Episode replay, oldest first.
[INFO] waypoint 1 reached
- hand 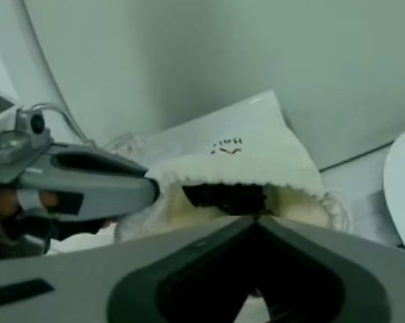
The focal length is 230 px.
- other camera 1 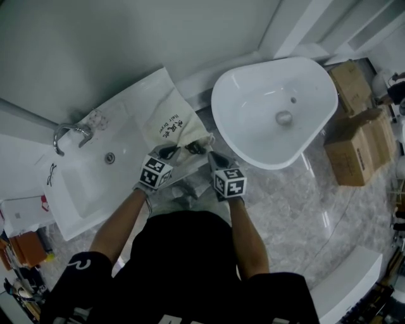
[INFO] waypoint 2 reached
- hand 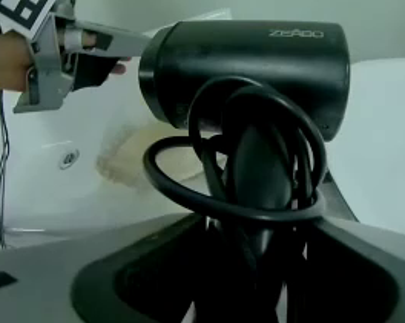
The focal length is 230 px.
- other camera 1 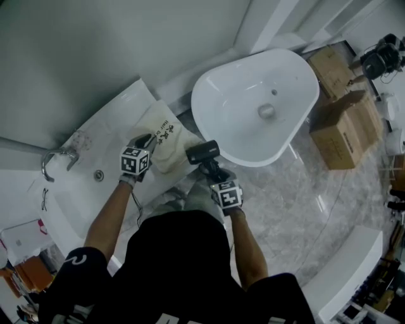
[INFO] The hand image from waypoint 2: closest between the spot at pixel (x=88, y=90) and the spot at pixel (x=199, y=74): The spot at pixel (x=199, y=74)
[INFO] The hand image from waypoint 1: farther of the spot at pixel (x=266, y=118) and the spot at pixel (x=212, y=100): The spot at pixel (x=212, y=100)
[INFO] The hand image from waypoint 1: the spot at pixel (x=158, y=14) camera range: 608 mm
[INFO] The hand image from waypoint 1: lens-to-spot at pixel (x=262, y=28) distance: 564 mm
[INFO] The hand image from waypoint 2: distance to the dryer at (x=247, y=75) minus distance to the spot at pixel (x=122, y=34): -138 mm
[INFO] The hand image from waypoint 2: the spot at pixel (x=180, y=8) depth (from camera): 614 mm
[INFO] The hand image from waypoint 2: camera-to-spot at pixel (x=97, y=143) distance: 652 mm
